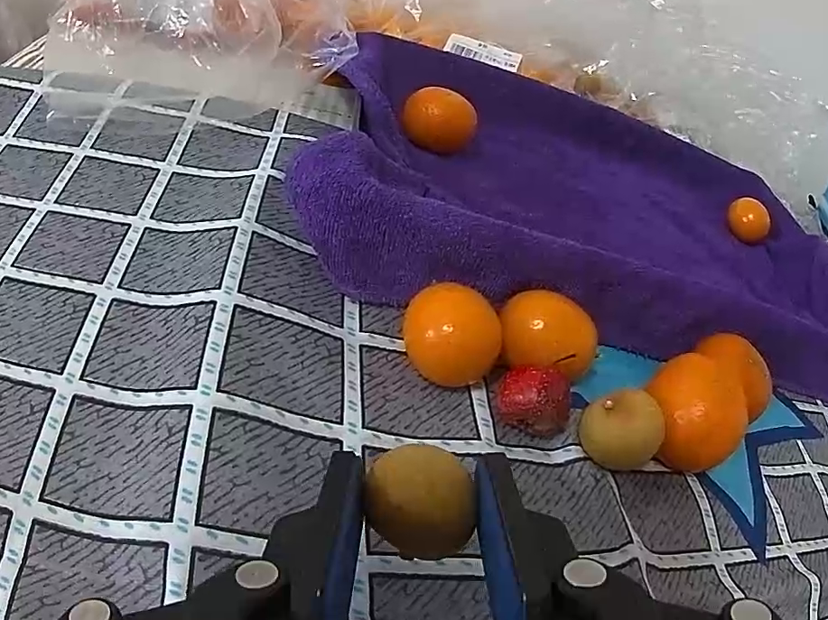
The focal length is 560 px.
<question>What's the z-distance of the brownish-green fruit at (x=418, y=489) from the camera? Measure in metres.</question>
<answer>It's about 0.108 metres away.</answer>
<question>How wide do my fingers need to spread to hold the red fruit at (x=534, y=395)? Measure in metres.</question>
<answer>0.023 metres, roughly.</answer>
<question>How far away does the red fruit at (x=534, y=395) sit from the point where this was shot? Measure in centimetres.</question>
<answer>Around 16.4 centimetres.</answer>
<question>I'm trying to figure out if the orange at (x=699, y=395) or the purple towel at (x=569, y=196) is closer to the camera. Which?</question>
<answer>I'd say the orange.</answer>
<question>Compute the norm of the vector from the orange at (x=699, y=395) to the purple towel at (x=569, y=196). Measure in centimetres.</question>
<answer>approx 16.0 centimetres</answer>
